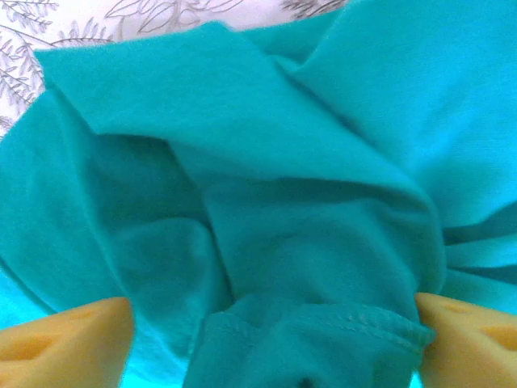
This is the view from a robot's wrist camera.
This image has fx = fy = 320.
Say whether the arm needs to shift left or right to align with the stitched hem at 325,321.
Right!
